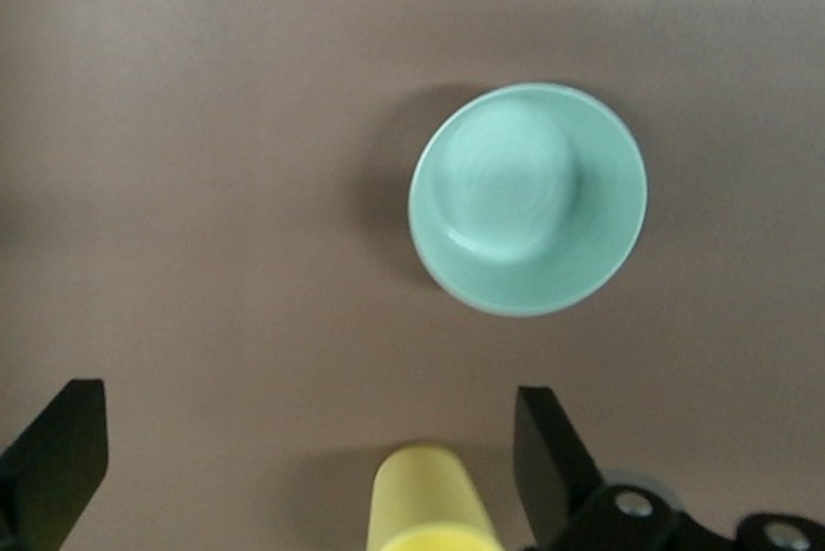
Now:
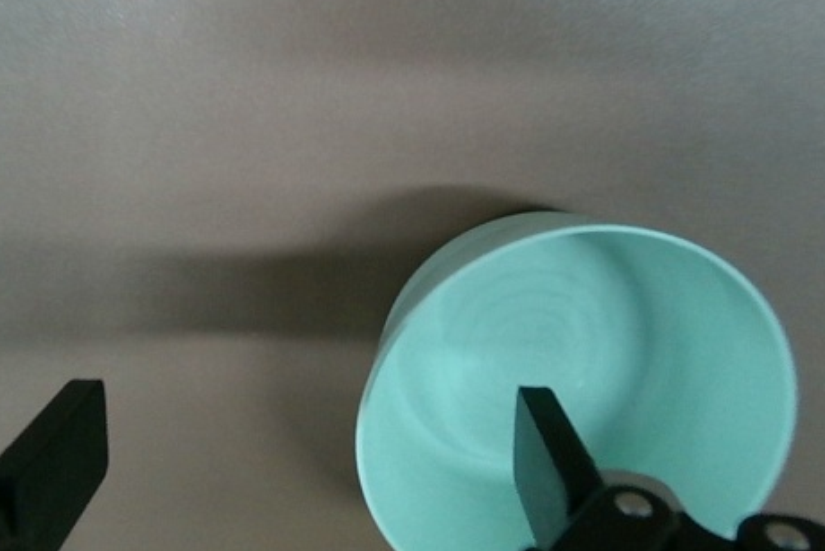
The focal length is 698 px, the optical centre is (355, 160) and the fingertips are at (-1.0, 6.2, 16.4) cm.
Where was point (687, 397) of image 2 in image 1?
[597, 210]
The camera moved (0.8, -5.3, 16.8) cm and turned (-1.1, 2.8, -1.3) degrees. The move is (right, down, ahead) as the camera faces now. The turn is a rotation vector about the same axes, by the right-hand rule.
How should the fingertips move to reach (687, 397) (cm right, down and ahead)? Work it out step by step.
In image 1: (597, 210)
Lens distortion: small
Corrected for the turn = (597, 210) rotated by (1.1, -2.8, 1.3) degrees = (558, 201)
Parallax in y = 201 - 397 = -196 px
Pixels from centre = 201 - 160 = 41 px
Depth = (focal length · move down - pixels from centre · move ahead) / parallax = (698 · (-5.3) - 41 · 16.8) / (-196) = (-3699.4 - 688.8) / (-196) = -4388.2 / (-196) = 22.4 cm
Right of the camera ≈ 10.8 cm
Down from the camera ≈ 7.7 cm
From the fingertips = (right, down, depth) - fingertips = (10.8, 7.7, 22.4) - (-1.0, 6.2, 16.4) = (11.8, 1.5, 6.0) cm
Would the fingertips close on that exact spot? no
